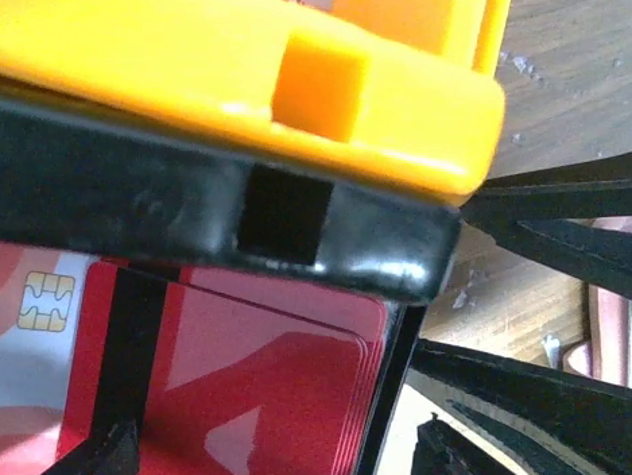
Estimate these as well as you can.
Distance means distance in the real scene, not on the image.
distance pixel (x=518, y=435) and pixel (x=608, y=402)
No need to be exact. 3 cm.
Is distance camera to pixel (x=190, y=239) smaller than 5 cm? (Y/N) Y.
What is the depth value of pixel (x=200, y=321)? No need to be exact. 9 cm.
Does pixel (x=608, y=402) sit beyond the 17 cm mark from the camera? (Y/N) N.
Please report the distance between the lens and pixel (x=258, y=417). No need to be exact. 9 cm.
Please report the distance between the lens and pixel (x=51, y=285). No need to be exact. 9 cm.
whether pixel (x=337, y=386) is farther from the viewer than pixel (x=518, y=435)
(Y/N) N.
